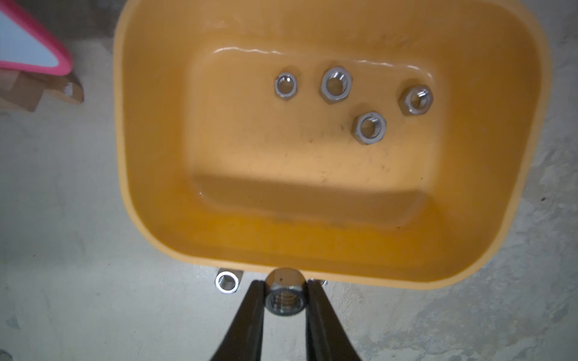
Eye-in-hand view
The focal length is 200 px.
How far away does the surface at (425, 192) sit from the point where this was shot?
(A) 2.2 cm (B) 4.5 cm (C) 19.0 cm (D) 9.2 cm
C
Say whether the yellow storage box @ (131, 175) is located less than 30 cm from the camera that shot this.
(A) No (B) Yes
B
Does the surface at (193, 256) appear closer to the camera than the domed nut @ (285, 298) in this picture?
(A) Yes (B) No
B
